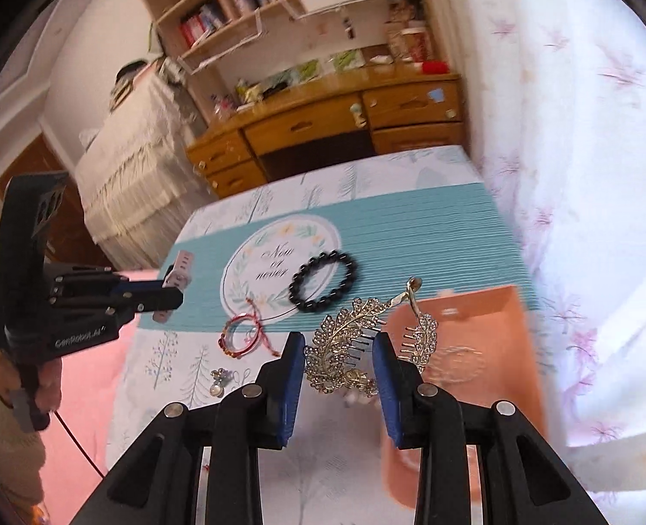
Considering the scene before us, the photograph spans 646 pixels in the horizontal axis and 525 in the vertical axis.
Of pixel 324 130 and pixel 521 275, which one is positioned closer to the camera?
pixel 521 275

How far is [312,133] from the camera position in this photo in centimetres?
93.2

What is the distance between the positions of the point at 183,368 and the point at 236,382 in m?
0.11

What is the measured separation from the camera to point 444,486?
0.04 meters

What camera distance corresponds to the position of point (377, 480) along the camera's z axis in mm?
169

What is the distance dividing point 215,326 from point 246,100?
132.4 cm

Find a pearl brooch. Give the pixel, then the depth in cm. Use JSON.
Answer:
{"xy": [219, 379], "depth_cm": 28.4}

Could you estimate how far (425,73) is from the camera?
2.203 feet

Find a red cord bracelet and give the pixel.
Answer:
(240,336)

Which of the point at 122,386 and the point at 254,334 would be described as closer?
the point at 254,334

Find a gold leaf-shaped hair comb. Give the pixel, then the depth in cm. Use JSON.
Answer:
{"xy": [348, 347], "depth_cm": 12.0}

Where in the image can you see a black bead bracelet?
(322,280)

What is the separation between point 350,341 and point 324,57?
59.03 inches

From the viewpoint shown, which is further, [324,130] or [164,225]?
[164,225]

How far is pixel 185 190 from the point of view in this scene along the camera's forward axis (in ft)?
3.96

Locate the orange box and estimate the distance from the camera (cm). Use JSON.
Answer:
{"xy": [468, 326], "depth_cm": 23.0}

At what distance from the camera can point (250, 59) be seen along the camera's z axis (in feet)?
3.73

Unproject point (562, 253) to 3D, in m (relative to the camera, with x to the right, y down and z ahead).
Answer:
(0.347, -0.019, 0.264)

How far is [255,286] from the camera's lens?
379 mm

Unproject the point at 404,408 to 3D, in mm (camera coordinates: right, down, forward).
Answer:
(24, 43, 67)

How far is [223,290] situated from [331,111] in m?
0.77

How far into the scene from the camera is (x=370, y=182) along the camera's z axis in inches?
17.59
